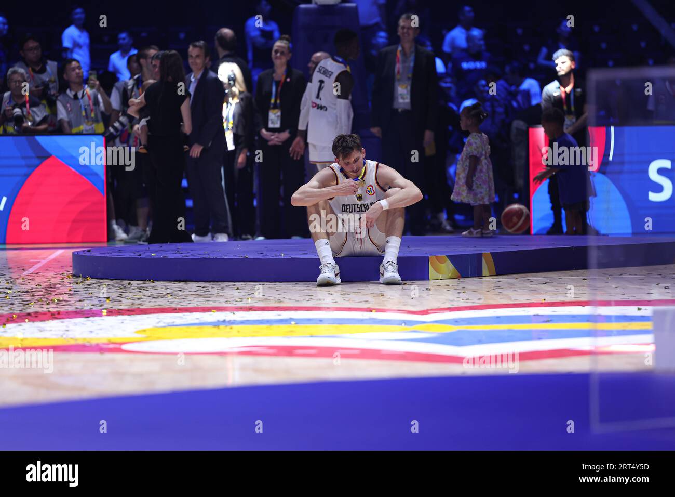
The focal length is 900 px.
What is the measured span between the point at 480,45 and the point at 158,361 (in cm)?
895

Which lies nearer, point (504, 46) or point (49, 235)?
point (49, 235)

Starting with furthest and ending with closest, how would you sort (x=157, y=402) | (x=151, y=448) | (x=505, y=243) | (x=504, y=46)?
(x=504, y=46) > (x=505, y=243) > (x=157, y=402) > (x=151, y=448)

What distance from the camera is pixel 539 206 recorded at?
9.95m

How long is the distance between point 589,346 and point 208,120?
5847 mm

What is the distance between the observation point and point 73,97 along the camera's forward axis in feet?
32.9

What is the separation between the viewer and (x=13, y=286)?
600 centimetres

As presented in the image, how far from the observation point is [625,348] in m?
2.98

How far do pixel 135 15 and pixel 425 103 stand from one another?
605 cm

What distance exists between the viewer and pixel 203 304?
16.5 ft

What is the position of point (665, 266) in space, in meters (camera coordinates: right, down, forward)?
(1.44, 0.08, 3.95)

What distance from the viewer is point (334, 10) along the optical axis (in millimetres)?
9891

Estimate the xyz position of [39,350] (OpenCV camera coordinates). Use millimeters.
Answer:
(-1187, 405, 3582)

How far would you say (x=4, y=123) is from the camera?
32.4 ft

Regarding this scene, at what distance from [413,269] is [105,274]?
224cm

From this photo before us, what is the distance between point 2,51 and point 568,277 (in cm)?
866

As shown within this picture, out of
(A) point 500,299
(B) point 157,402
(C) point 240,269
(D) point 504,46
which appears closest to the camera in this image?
(B) point 157,402

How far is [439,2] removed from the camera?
44.4ft

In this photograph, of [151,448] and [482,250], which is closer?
[151,448]

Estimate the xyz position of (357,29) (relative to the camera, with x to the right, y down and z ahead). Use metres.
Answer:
(0.22, -2.41, 9.92)

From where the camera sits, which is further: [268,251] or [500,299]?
[268,251]

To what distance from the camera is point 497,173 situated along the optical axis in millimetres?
10805

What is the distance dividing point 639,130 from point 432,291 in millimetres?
2644
